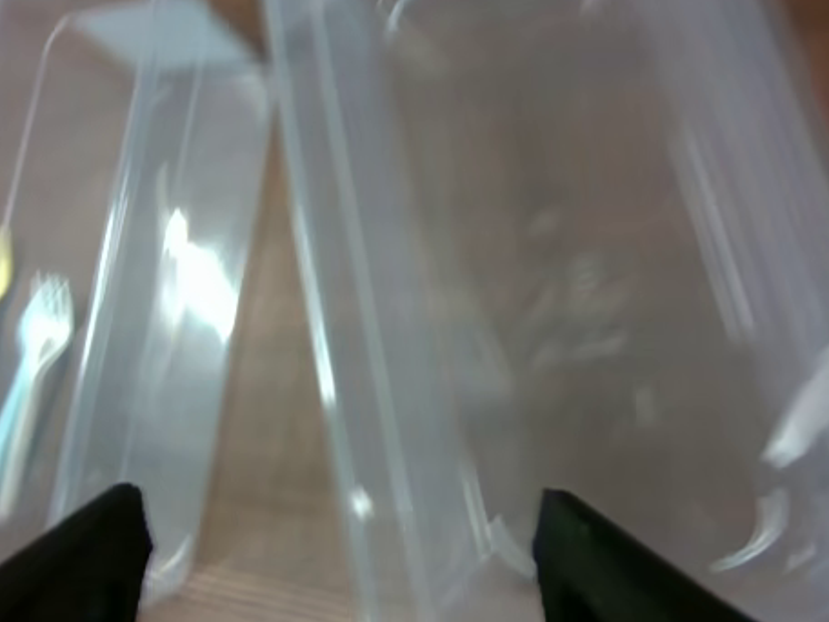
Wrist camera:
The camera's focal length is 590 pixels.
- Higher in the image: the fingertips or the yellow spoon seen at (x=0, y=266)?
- the yellow spoon seen at (x=0, y=266)
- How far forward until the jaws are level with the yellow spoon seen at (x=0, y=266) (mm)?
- 325mm
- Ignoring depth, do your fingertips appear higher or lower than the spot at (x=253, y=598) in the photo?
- higher
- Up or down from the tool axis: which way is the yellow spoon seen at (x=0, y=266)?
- down
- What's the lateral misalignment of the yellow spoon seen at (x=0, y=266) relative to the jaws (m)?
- left: 0.25m
